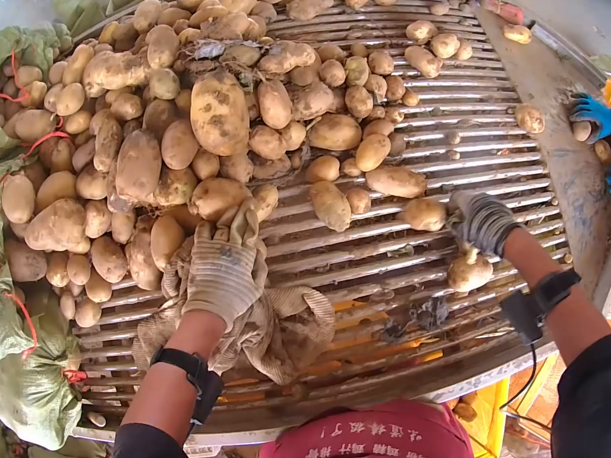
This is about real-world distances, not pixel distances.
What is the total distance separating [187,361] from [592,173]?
0.889m

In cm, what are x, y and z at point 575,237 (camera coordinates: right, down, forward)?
(55.9, 1.2, 46.1)

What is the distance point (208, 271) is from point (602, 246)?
2.582 feet

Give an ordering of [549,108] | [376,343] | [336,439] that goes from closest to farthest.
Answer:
[336,439] → [376,343] → [549,108]

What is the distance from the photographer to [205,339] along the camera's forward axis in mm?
319

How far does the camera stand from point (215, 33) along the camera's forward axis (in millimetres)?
357

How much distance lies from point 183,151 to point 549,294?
0.491m

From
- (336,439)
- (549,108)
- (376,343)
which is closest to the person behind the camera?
(336,439)

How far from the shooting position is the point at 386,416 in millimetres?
331

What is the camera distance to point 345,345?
0.460 m

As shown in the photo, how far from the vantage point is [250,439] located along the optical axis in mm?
389

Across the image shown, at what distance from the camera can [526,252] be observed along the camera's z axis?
317mm

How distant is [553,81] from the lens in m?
0.546

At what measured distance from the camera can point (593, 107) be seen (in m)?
0.453

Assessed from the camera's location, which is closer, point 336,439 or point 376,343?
point 336,439

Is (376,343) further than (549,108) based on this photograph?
No

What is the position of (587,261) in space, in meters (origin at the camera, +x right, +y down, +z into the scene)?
(0.589, 0.064, 0.446)

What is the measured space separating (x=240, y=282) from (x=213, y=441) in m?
0.275

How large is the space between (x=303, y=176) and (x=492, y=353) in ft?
1.497

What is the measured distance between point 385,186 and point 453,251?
0.167 m

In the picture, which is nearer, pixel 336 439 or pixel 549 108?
pixel 336 439

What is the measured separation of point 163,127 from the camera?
392 millimetres

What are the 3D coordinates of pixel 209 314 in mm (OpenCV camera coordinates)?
(-122, 103, 359)
